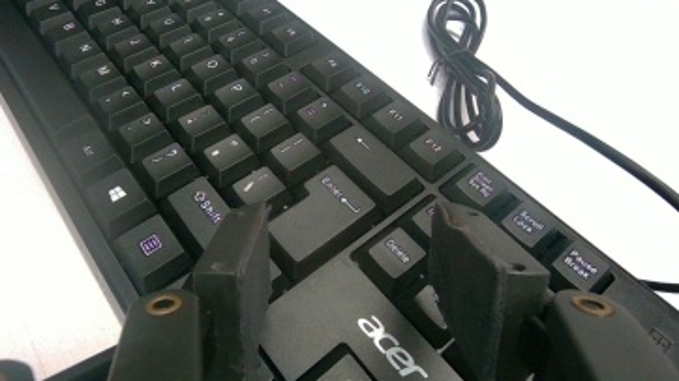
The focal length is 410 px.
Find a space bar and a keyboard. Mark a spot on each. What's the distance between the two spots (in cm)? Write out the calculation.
Space bar: at (53, 102), depth ~ 15.8 cm
Keyboard: at (197, 111), depth ~ 15.3 cm
Difference in the image plane ~ 5.8 cm
Depth difference = 15.8 - 15.3 = 0.5 cm
Total distance = sqrt(difference in the image plane**2 + depth difference**2) = sqrt(5.8**2 + 0.5**2) = 5.8 cm
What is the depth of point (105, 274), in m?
0.124
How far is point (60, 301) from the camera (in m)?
0.132
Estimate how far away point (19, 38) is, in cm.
17.9
